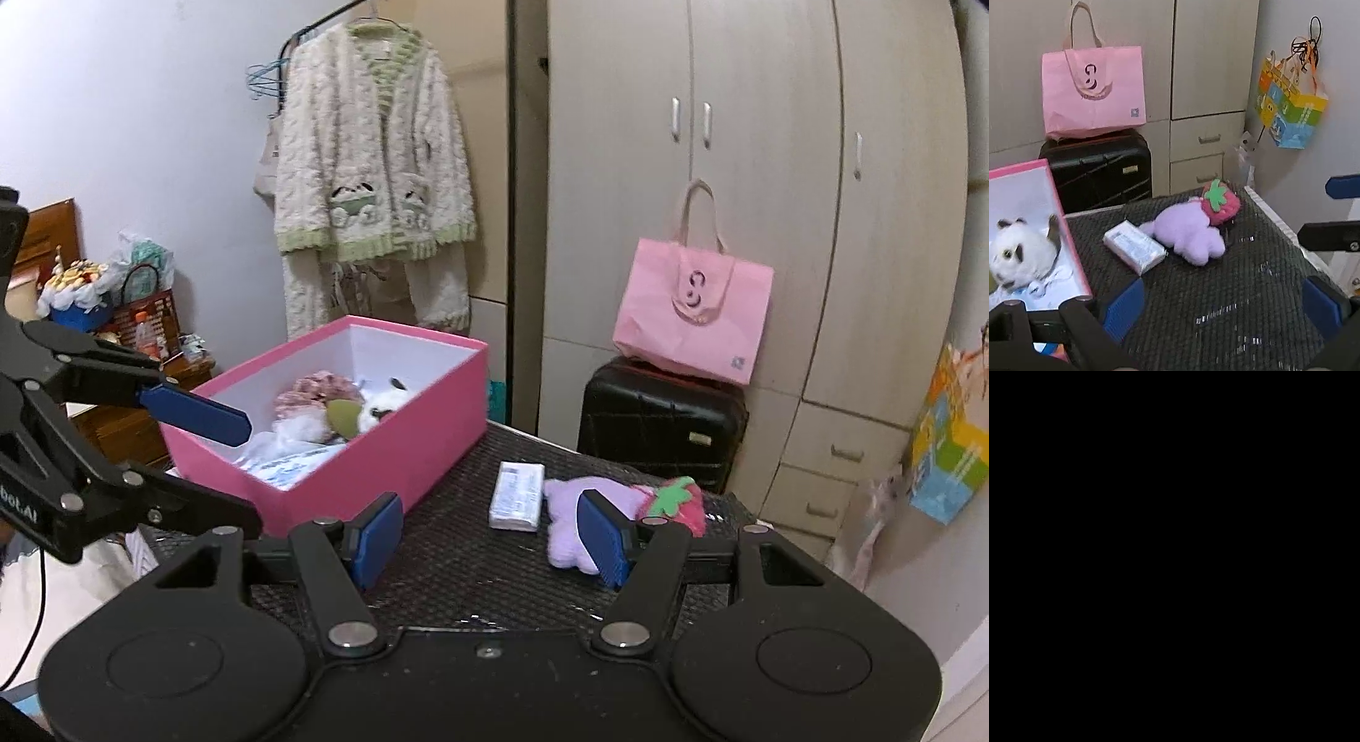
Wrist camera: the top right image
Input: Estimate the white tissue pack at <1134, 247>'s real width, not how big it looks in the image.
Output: Maybe 5 centimetres.
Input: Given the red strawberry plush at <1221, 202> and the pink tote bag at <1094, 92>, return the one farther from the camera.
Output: The pink tote bag is deeper.
